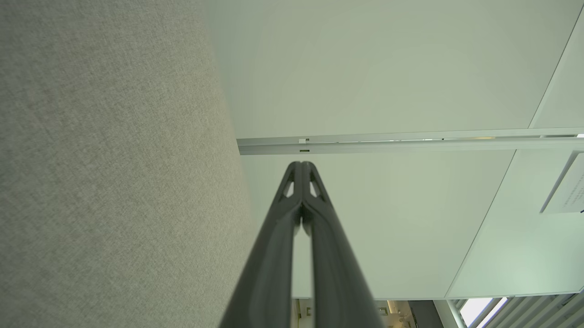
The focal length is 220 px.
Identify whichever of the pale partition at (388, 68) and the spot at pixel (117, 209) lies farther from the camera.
pale partition at (388, 68)
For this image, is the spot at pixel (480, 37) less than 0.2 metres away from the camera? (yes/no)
No
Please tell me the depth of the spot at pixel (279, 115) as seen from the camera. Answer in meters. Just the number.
0.722
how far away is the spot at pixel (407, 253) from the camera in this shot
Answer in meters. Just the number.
1.032
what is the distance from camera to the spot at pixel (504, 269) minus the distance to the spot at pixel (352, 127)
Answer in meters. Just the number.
0.293
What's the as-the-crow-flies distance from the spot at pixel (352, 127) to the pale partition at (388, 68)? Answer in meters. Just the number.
0.200
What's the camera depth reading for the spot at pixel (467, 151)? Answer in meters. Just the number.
0.739
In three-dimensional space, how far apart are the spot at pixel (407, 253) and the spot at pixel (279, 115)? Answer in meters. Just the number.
0.888
